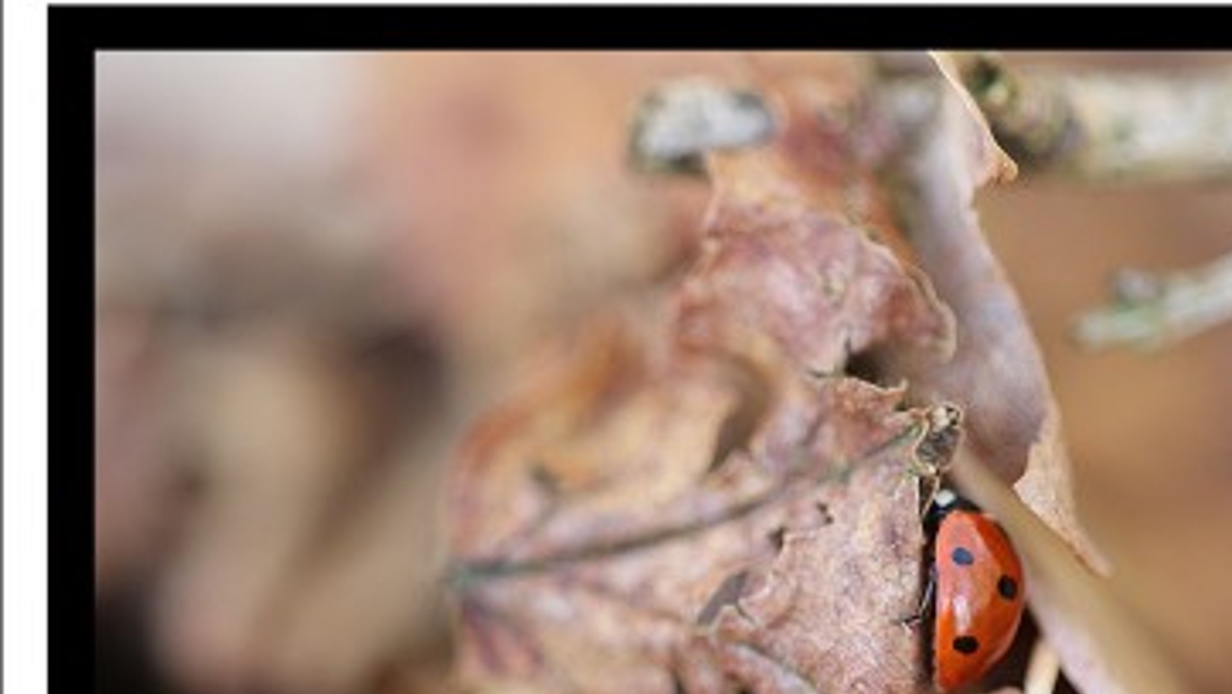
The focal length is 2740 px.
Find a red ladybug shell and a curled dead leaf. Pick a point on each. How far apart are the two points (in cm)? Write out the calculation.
Red ladybug shell: pixel (971, 597), depth ≈ 9.2 cm
Curled dead leaf: pixel (981, 311), depth ≈ 9.5 cm
Offset in the image plane ≈ 1.0 cm
Depth offset = 9.5 - 9.2 = 0.3 cm
Total distance = √(offset in the image plane² + depth offset²) = √(1.0² + 0.3²) = 1.0 cm
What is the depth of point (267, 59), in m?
0.116
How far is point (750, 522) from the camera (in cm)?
9.9
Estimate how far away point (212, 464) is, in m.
0.117
